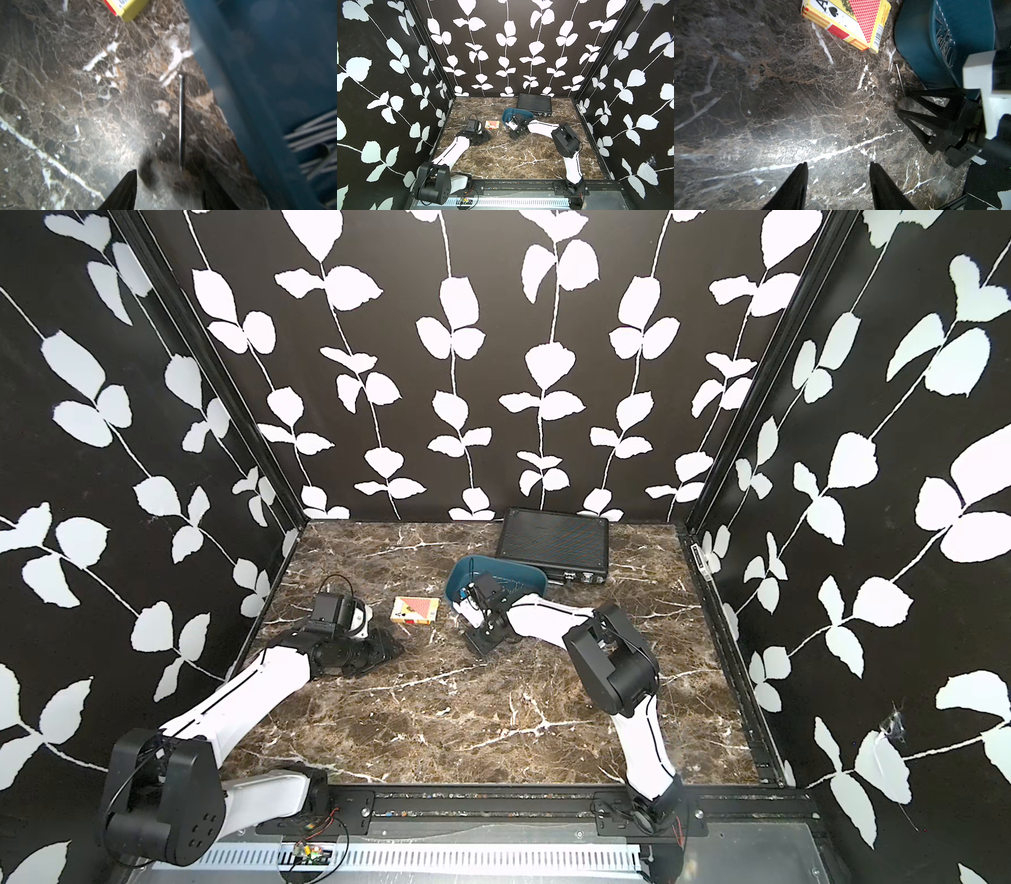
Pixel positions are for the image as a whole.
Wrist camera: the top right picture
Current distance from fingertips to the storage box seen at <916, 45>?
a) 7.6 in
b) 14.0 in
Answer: a) 7.6 in
